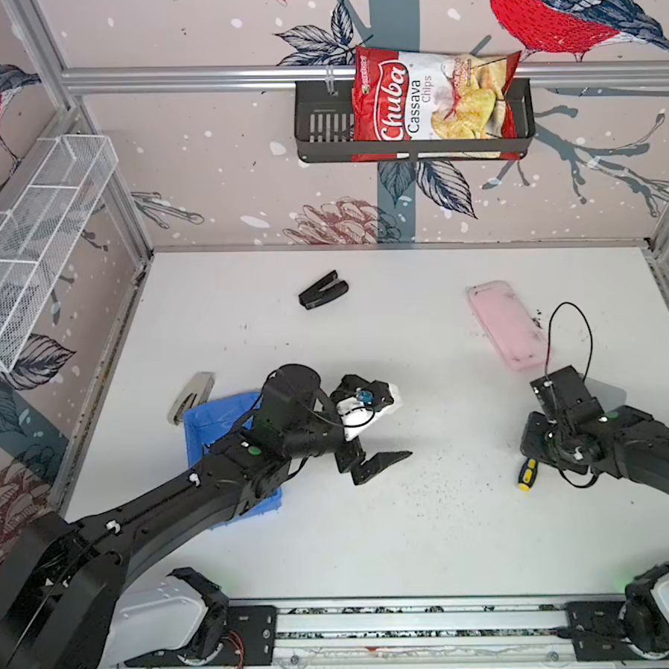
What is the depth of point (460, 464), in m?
0.909
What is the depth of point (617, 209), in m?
1.211
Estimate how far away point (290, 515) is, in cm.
86.2
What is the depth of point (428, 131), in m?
0.895
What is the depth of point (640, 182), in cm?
115.3
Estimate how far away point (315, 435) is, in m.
0.698
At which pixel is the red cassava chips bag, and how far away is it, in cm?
(398, 96), 89.2 cm
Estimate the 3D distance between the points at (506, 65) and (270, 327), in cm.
64.5
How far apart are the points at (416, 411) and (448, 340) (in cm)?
16.3
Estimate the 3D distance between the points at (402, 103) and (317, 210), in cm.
38.2
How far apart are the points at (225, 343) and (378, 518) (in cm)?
44.9
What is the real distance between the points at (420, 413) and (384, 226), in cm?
46.0
